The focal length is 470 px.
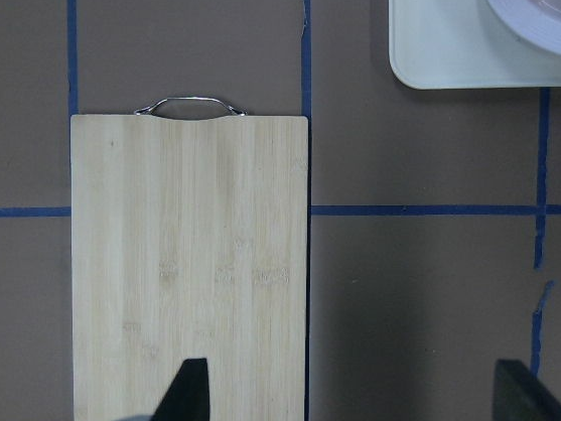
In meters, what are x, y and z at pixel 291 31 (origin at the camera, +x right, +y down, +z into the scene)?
(0.011, -0.182, 0.479)

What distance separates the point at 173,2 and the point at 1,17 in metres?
0.182

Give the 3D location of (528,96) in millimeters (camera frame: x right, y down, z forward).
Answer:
(250, -115, 464)

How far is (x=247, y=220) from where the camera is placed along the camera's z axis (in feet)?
1.564

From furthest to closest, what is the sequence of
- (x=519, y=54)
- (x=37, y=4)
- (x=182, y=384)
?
(x=37, y=4) → (x=519, y=54) → (x=182, y=384)

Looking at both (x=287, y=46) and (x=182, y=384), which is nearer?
(x=182, y=384)

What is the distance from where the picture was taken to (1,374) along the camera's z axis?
1.684ft

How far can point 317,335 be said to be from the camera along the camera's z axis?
0.486m

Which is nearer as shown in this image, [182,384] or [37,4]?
[182,384]

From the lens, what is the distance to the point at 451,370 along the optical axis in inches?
18.71

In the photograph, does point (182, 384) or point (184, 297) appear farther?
point (184, 297)

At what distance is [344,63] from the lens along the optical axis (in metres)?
0.476

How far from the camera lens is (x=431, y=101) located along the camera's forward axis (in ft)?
1.545

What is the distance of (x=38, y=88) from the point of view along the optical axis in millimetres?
499

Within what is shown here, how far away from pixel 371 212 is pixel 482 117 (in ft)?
0.484

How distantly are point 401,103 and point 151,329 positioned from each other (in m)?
0.348

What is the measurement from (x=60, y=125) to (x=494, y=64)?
17.61 inches

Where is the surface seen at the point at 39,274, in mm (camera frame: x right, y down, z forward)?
(-256, 68, 506)

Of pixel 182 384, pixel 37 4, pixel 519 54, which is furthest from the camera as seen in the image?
pixel 37 4

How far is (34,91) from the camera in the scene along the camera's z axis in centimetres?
49.9

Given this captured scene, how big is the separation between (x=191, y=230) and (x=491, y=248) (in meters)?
0.306

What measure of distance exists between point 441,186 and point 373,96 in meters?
0.116

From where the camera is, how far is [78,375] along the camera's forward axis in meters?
0.498
